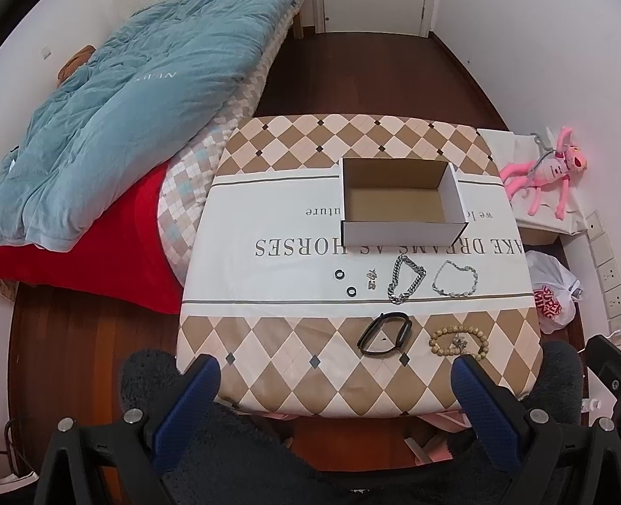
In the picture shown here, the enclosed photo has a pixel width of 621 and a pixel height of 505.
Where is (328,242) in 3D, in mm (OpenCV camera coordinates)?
(27, -16, 431)

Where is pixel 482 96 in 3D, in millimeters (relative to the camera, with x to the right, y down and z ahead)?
(954, -925, 1215)

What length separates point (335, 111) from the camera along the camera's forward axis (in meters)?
1.261

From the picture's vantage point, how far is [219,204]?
0.489 metres

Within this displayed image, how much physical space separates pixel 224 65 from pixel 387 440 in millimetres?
1051

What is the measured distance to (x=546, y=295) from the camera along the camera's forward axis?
1.974 ft

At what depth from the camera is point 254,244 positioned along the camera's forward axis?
17.44 inches

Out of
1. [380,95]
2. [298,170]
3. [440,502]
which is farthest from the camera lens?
[380,95]

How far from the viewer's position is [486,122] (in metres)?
1.186

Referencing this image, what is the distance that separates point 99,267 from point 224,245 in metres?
0.388

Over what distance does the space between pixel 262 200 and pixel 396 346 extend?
0.322 m

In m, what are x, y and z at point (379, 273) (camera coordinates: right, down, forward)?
(0.100, 0.030, 0.400)

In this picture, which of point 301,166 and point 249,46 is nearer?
point 301,166

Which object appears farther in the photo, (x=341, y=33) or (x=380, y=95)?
(x=341, y=33)

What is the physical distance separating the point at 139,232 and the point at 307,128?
39.3 cm

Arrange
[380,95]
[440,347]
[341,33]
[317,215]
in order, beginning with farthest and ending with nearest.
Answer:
[341,33], [380,95], [317,215], [440,347]

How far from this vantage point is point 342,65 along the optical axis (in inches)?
58.71

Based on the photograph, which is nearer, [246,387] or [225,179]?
[246,387]

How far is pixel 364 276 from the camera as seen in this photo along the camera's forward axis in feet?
1.314

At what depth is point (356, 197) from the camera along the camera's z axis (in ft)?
1.510

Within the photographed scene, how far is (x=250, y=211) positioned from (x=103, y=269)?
0.421m

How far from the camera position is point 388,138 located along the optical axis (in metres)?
0.524

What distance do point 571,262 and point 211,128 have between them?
121.0 cm
